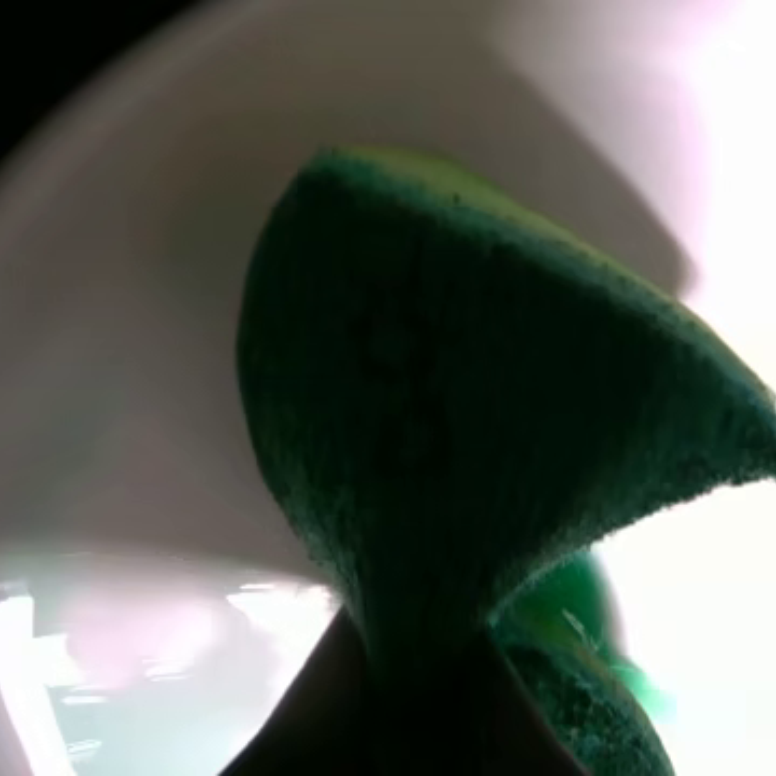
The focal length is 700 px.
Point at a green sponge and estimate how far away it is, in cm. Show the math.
Pixel: (499, 402)
Opposite edges: (363, 148), (578, 548)
Apparent size = √((578 - 363)² + (548 - 148)²) = 454 px
Real size ≈ 5.4 cm
Distance = focal length × real size / apparent size = 700 × 5.4 / 454 = 8.3 cm
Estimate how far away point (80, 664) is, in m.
0.101
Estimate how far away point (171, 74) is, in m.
0.080
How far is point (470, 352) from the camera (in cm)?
7.9
